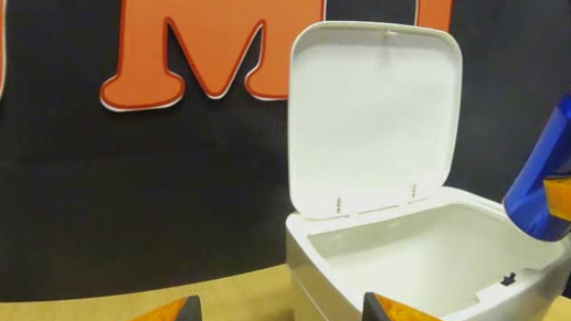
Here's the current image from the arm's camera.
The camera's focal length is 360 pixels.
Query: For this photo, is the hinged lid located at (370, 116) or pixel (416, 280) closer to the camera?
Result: The hinged lid located at (370, 116).
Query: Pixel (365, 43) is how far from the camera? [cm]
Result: Around 29.7 cm.
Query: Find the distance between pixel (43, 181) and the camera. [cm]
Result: Around 43.8 cm.
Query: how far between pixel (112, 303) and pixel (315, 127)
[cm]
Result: Around 52.2 cm.
